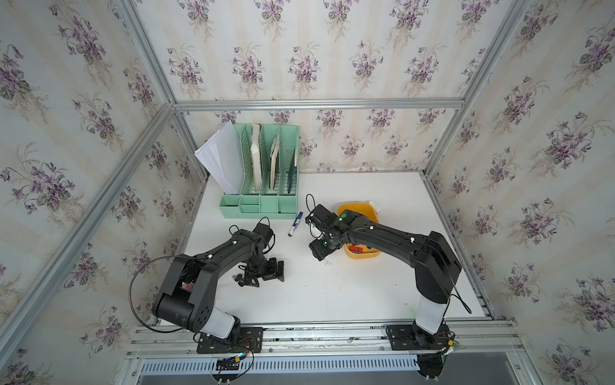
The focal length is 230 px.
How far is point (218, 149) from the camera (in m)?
0.953
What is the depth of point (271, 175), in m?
1.087
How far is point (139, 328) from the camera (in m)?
0.774
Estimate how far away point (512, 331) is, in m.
0.768
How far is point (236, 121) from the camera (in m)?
1.048
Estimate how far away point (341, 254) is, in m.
0.941
